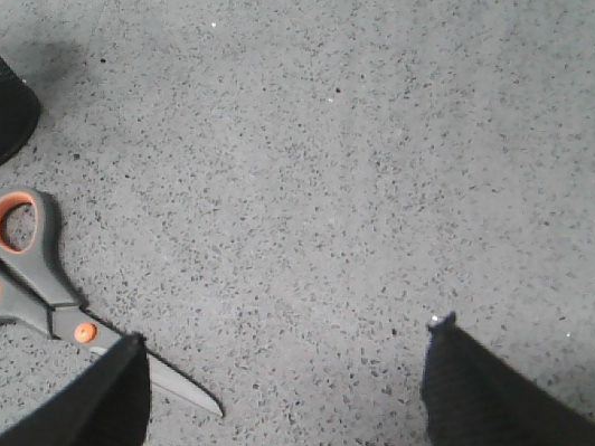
left or right of the jaws: the scissors seen at (36, 296)
(1) left
(2) right
Answer: (1)
